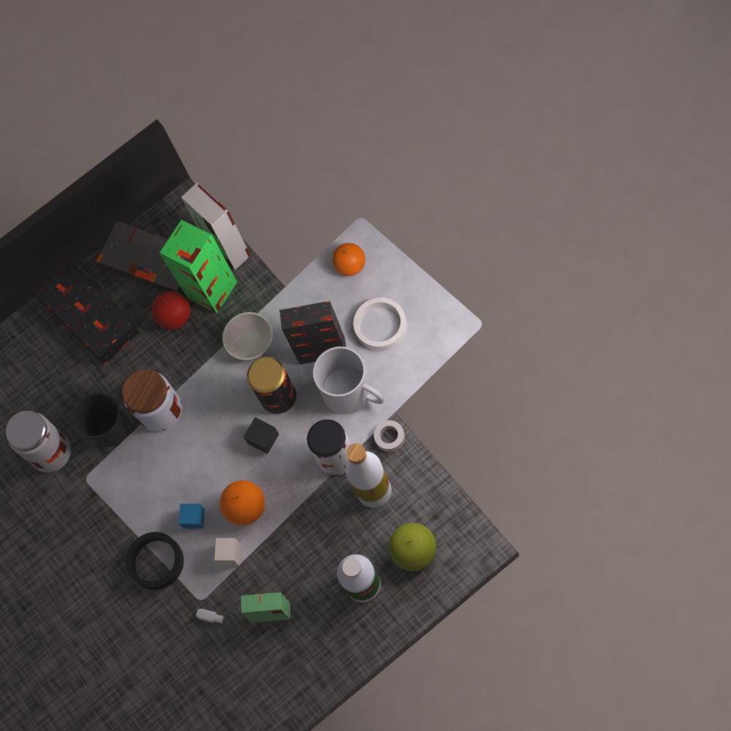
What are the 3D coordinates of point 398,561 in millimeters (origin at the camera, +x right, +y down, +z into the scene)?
(55, 324, 2491)

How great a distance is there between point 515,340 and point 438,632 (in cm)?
73.4

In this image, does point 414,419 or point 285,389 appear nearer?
point 285,389

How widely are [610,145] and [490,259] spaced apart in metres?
0.432

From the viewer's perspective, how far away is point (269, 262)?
3814mm

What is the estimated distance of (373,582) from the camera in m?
2.467

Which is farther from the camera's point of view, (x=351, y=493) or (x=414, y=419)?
(x=414, y=419)

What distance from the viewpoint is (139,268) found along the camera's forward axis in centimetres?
276.3

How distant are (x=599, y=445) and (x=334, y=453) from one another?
1197 millimetres

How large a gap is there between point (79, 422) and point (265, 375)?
13.64 inches

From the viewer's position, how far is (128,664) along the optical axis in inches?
100.32

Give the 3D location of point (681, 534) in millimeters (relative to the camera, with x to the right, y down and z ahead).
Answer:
(723, 387, 3438)

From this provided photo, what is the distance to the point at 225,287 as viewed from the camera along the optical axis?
2731 millimetres

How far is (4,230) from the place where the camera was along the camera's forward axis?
3949 millimetres

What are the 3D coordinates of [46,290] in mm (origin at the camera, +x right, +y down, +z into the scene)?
(-588, -138, 2770)

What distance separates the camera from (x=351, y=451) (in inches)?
93.79

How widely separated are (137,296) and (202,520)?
0.457 m

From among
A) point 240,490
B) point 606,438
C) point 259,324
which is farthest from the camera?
point 606,438

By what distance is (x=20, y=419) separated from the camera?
2.578m

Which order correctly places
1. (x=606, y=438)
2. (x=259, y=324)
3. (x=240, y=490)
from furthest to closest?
(x=606, y=438) > (x=259, y=324) > (x=240, y=490)

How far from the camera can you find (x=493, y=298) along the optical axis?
369.9cm

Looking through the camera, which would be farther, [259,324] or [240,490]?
[259,324]

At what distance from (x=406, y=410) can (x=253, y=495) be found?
112.0 centimetres
